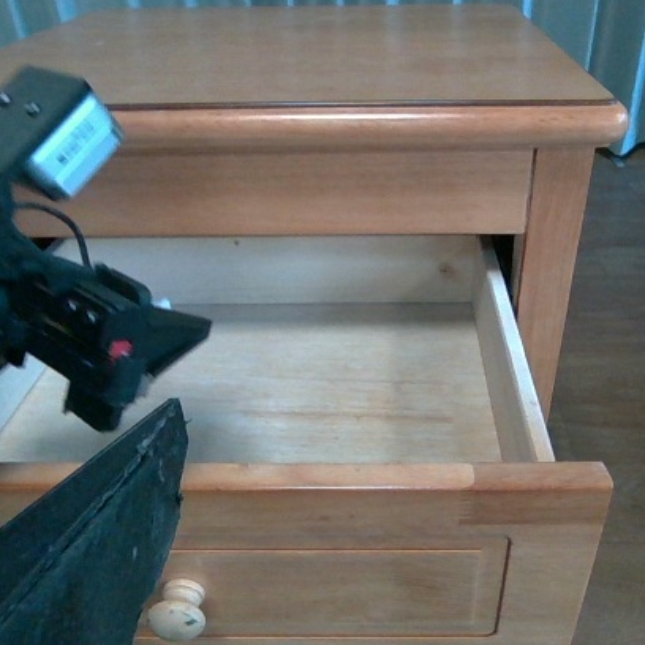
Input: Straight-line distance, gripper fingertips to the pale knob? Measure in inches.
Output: 9.1 inches.
